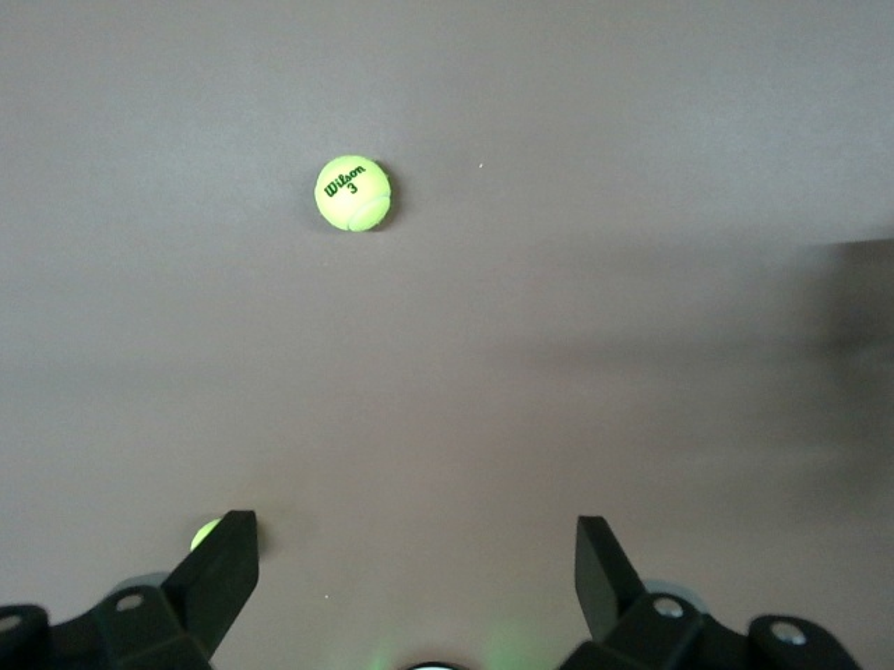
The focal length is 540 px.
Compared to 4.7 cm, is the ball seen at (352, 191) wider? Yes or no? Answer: Yes
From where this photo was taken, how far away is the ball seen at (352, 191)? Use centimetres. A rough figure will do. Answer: About 47 cm
